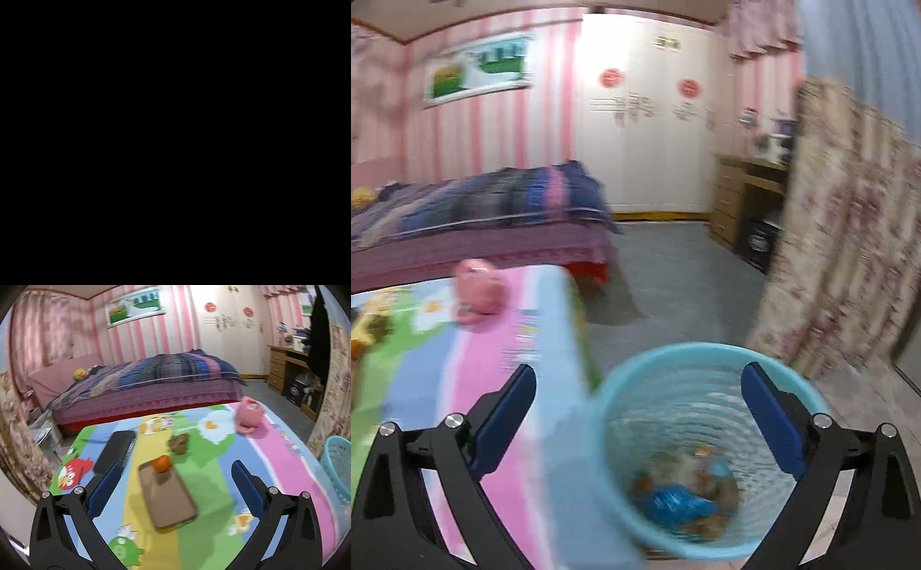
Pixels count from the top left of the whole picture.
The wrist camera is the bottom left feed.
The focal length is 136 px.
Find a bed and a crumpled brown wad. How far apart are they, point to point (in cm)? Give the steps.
Bed: pixel (153, 381), depth ≈ 101.9 cm
Crumpled brown wad: pixel (179, 443), depth ≈ 28.6 cm
Difference in the image plane ≈ 41.5 cm
Depth difference = 101.9 - 28.6 = 73.3 cm
Straight-line distance = √(difference in the image plane² + depth difference²) = √(41.5² + 73.3²) = 84.2 cm
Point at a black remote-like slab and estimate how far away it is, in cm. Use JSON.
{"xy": [117, 451], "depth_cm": 31.4}
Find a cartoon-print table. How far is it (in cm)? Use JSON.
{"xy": [285, 460], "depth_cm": 22.2}
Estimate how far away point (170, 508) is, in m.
0.195
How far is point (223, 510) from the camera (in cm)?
18.0
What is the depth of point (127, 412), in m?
1.152
